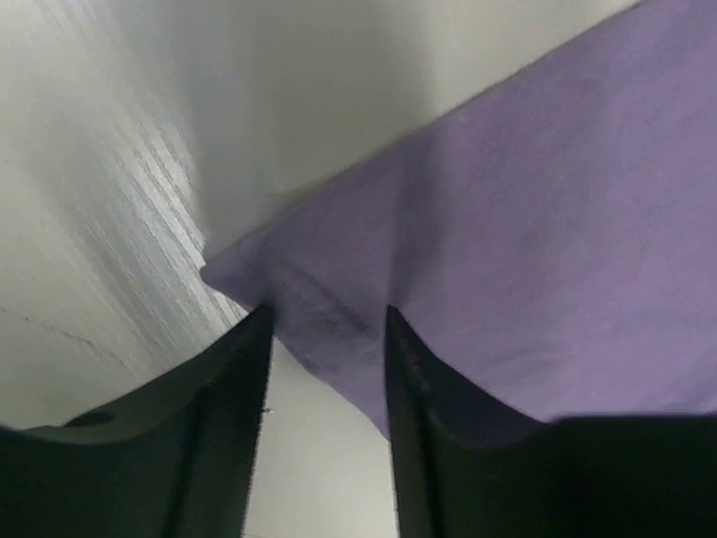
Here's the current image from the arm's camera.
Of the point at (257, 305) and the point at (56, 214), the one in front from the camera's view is the point at (56, 214).
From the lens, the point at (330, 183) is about 13cm away.
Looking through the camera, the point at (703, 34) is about 11cm away.
